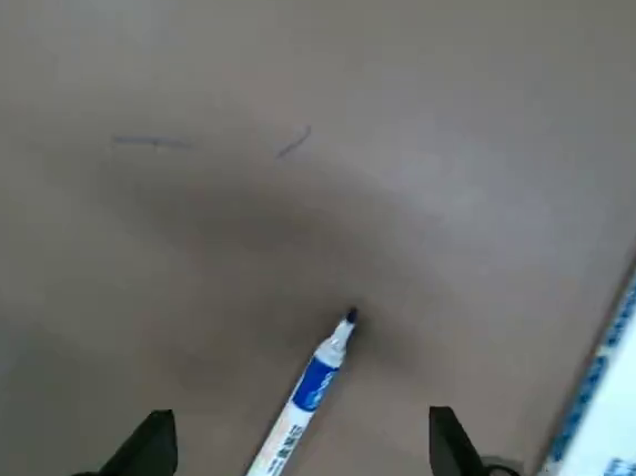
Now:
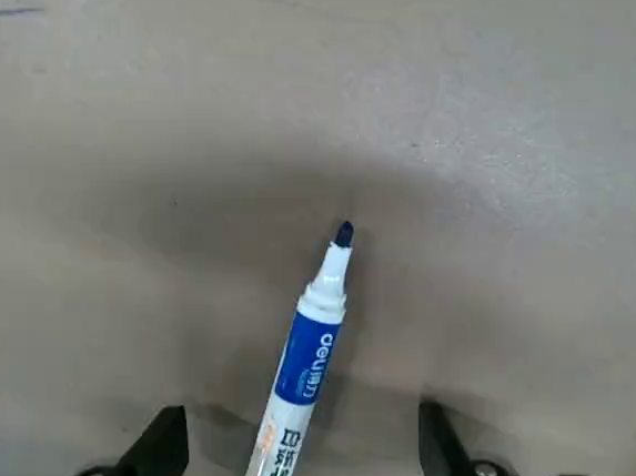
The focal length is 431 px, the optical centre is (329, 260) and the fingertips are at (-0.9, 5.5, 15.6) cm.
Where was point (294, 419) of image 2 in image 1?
[300, 419]
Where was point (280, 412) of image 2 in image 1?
[292, 413]
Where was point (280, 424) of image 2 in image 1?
[290, 421]
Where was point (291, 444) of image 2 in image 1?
[295, 434]
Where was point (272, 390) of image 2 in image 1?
[289, 399]
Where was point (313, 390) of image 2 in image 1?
[316, 403]
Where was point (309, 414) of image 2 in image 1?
[310, 417]
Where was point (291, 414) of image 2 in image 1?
[299, 416]
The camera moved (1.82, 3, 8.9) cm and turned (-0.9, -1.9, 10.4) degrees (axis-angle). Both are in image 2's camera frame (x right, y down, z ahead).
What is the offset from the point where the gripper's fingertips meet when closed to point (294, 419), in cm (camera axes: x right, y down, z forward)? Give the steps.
In image 1: (300, 419)
Lens distortion: small
Corrected for the turn = (300, 419) rotated by (0.9, 1.9, -10.4) degrees = (343, 413)
Parallax in x = 343 - 294 = 49 px
Pixels from centre = 343 - 329 = 14 px
Depth = (focal length * move right - pixels from centre * move ahead) / parallax = (431 * 1.82 - 14 * 8.9) / 49 = (784.42 - 124.6) / 49 = 659.82 / 49 = 13.5 cm
Right of the camera = (x - centre x) * depth / focal length = (294 - 329) * 13.5 / 431 = -1.1 cm
Down from the camera = (y - centre y) * depth / focal length = (419 - 260) * 13.5 / 431 = 5.0 cm
From the fingertips = (right, down, depth) - fingertips = (-1.1, 5.0, 13.5) - (-0.9, 5.5, 15.6) = (-0.2, -0.5, -2.1) cm
Between the fingers? yes
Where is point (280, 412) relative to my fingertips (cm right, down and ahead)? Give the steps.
In image 1: (292, 413)
Lens distortion: small
Corrected for the turn = (292, 413) rotated by (0.9, 1.9, -10.4) degrees = (334, 408)
Parallax in x = 334 - 280 = 54 px
Pixels from centre = 334 - 329 = 5 px
Depth = (focal length * move right - pixels from centre * move ahead) / parallax = (431 * 1.82 - 5 * 8.9) / 54 = (784.42 - 44.5) / 54 = 739.92 / 54 = 13.7 cm
Right of the camera = (x - centre x) * depth / focal length = (280 - 329) * 13.7 / 431 = -1.6 cm
Down from the camera = (y - centre y) * depth / focal length = (412 - 260) * 13.7 / 431 = 4.8 cm
From the fingertips = (right, down, depth) - fingertips = (-1.6, 4.8, 13.7) - (-0.9, 5.5, 15.6) = (-0.7, -0.7, -1.9) cm
Between the fingers? yes
